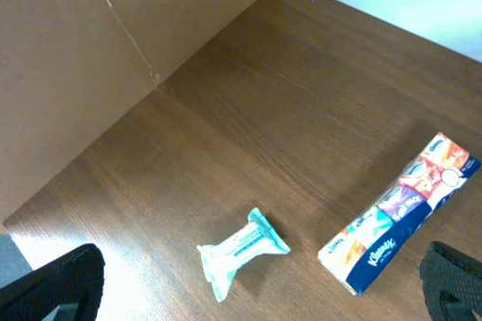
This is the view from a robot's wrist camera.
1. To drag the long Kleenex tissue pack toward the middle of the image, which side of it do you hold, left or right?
Left.
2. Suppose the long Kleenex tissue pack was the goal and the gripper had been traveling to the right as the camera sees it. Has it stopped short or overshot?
Stopped short.
